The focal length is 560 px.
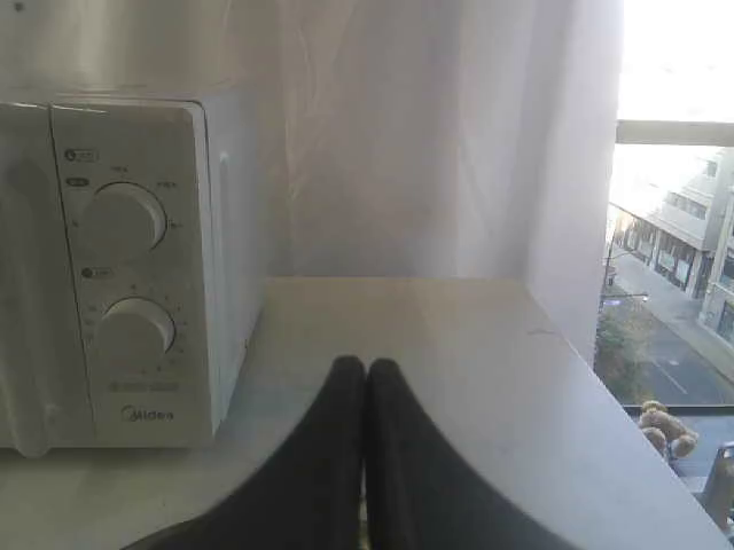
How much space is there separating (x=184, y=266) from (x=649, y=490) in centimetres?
34.3

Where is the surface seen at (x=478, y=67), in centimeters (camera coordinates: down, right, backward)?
(-22.7, 14.0, -70.4)

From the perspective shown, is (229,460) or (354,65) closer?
(229,460)

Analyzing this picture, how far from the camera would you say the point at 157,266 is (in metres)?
0.343

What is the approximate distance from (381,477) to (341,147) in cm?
67.4

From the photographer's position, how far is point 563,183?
0.755 m

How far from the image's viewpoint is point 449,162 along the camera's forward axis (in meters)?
0.742

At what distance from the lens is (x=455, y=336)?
1.974 ft

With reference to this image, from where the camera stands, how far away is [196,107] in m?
0.331

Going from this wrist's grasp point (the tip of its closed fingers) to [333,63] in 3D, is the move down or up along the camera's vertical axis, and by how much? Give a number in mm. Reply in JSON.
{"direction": "up", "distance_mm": 261}

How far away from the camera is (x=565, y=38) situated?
0.696m

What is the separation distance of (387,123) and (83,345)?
47.3 cm

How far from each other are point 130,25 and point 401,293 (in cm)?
45.8

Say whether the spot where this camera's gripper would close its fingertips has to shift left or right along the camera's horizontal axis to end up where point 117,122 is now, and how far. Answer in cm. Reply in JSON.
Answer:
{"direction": "left", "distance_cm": 13.4}

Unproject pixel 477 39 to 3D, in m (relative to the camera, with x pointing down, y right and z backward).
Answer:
(-0.257, 0.137, -0.694)

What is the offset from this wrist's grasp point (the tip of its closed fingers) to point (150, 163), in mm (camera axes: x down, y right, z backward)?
(-80, -120, -199)

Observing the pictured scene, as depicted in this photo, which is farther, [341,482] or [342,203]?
[342,203]

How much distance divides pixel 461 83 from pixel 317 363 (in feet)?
1.297

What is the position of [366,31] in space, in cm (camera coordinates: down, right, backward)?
(-26.4, 0.1, -68.7)

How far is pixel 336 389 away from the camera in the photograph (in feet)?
0.326

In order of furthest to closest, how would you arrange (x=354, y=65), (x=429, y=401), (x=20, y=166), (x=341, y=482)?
(x=354, y=65), (x=429, y=401), (x=20, y=166), (x=341, y=482)

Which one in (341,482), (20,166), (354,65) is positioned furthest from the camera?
(354,65)

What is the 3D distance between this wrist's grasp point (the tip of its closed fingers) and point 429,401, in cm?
38.3

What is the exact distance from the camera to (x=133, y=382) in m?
0.373

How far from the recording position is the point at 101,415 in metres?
0.382

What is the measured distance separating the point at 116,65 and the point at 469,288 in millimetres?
515
